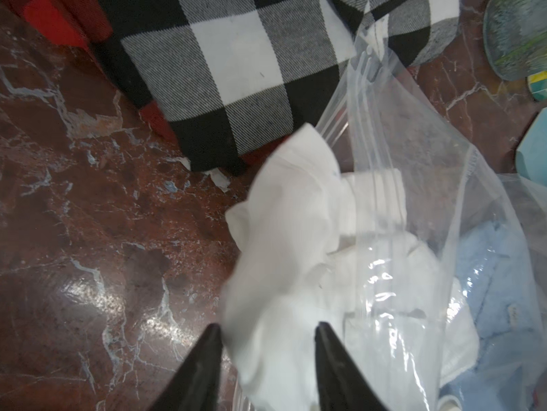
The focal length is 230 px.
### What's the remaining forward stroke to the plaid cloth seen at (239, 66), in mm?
87

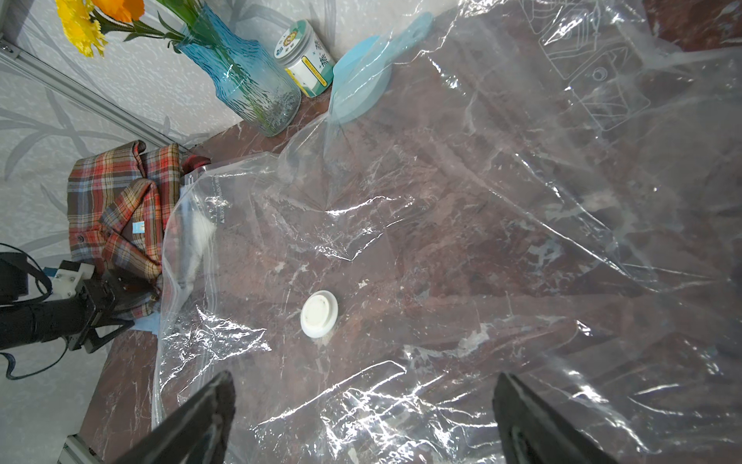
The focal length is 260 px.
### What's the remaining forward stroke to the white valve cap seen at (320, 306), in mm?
192

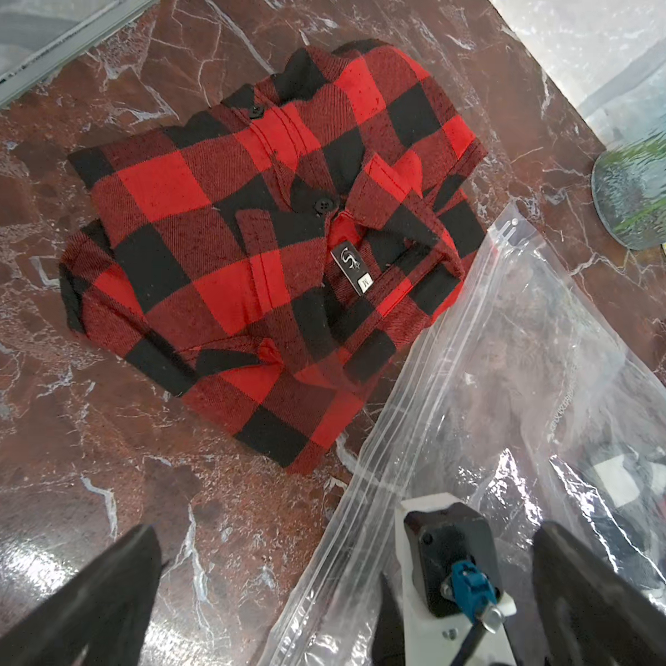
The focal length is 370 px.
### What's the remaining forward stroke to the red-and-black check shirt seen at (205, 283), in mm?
151

